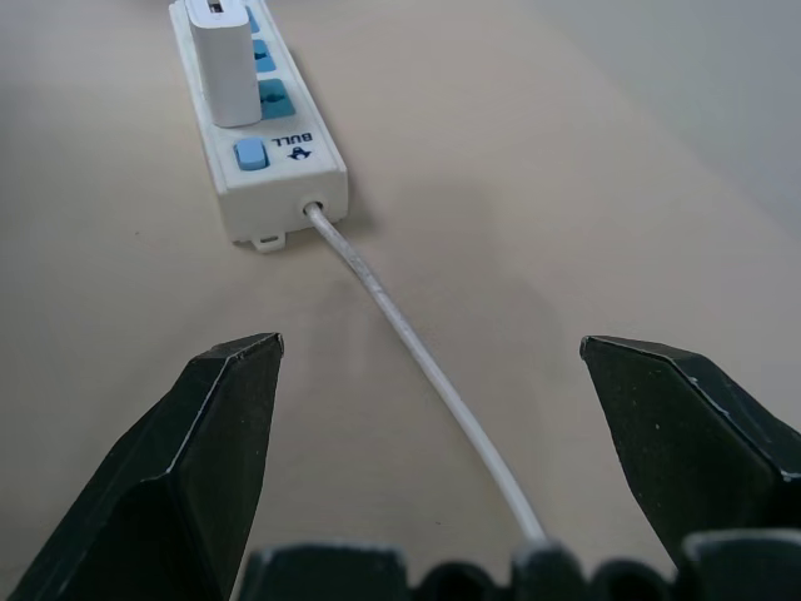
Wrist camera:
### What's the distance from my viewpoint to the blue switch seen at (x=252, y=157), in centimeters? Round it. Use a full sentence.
Seen from the camera, the blue switch seen at (x=252, y=157) lies at a depth of 22 cm.

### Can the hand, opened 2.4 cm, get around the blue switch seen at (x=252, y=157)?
Yes.

